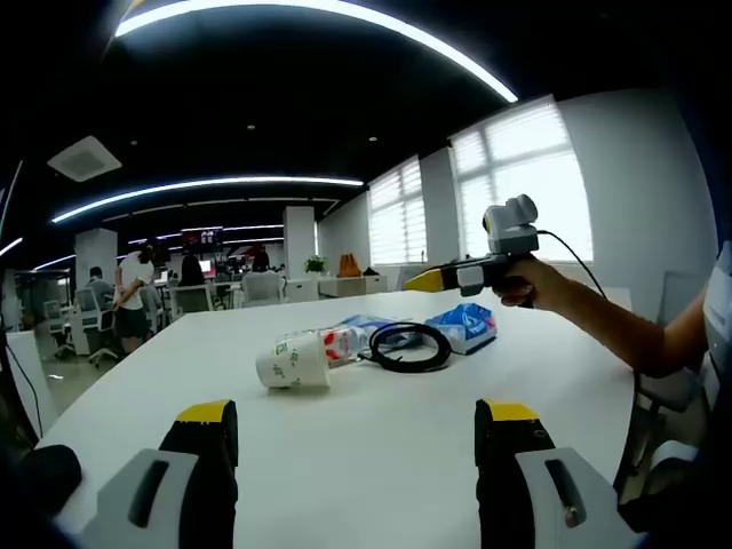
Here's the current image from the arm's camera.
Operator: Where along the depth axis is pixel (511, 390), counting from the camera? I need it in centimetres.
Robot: 24.0 cm.
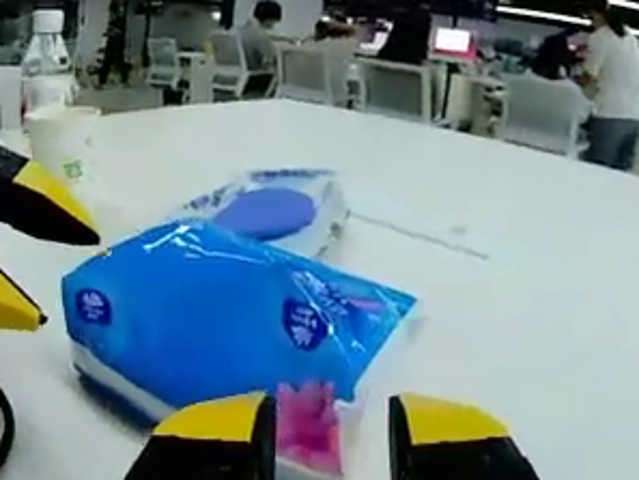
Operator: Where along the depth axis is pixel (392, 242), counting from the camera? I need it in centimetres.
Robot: 38.0 cm.
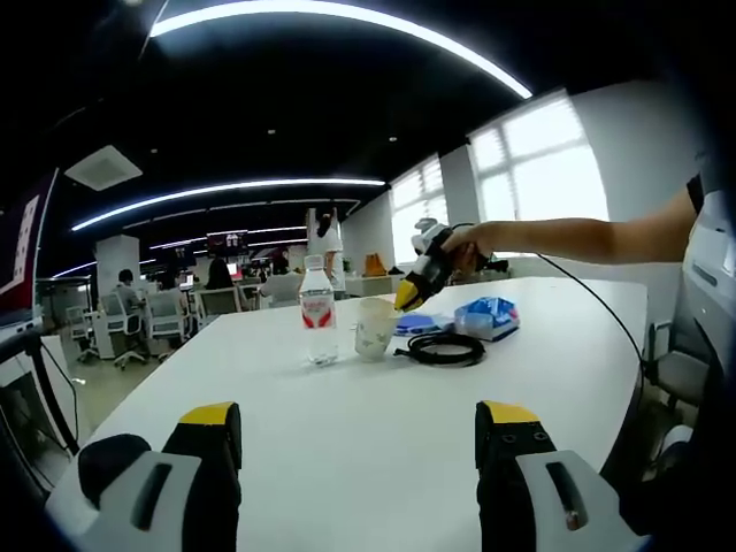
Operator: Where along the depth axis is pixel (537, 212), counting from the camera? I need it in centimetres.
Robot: 207.1 cm.
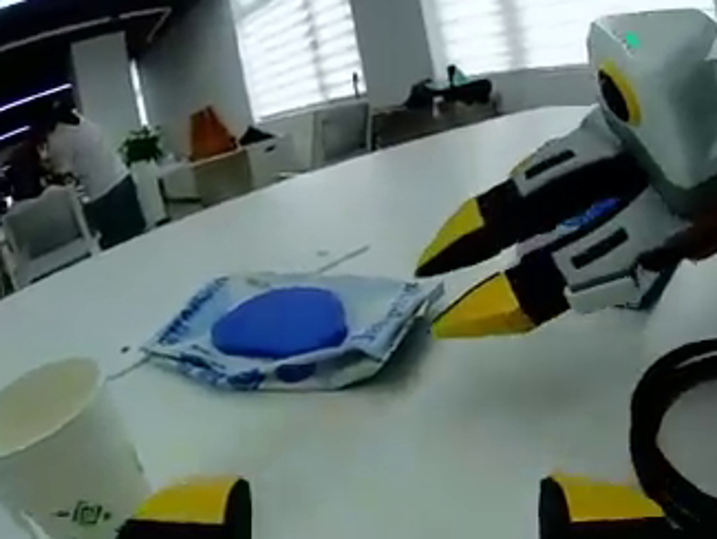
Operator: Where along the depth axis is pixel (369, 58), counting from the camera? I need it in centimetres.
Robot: 328.9 cm.
